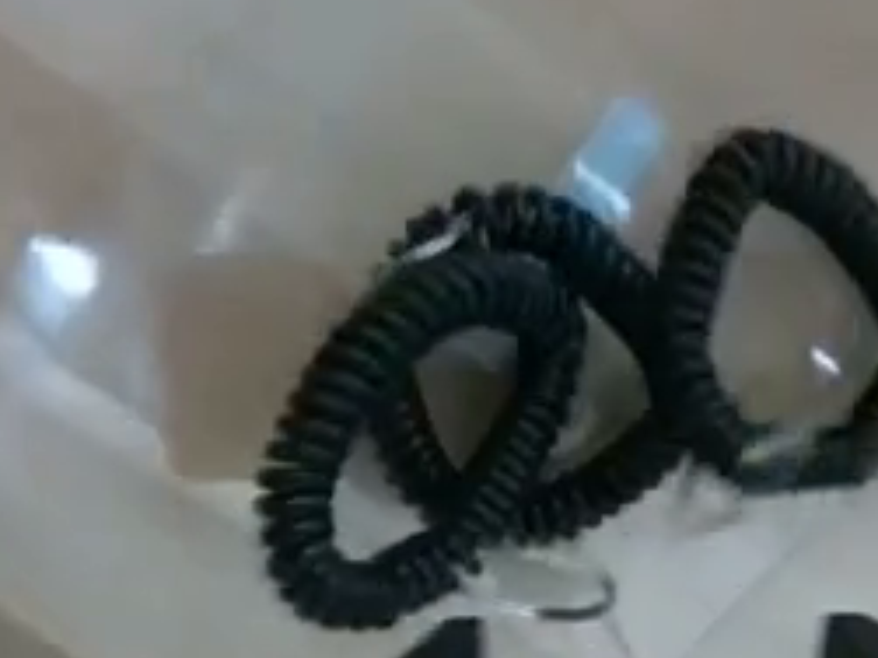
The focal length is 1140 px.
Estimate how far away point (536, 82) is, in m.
0.167
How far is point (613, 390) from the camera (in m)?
0.173
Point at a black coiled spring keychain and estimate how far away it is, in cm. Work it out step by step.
Location: (529, 264)
Edge pixels: (529, 186), (625, 505)
Apparent size = sqrt((625 - 529)**2 + (505 - 186)**2) = 333 px
Actual size ~ 4.8 cm
Distance = focal length * actual size / apparent size = 1140 * 4.8 / 333 = 16.4 cm
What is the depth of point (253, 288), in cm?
17.1
